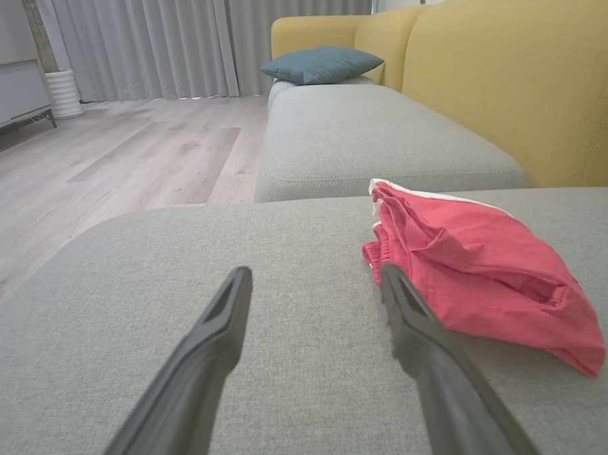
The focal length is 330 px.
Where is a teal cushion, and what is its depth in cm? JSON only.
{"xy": [324, 64], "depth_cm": 155.6}
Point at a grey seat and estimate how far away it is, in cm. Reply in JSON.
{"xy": [21, 409], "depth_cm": 20.8}
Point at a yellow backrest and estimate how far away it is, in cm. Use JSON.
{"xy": [590, 77], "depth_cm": 55.1}
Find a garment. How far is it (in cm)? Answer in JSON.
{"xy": [497, 285], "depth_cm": 20.6}
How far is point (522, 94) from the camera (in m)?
0.717
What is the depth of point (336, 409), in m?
0.201
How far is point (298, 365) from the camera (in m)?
0.226
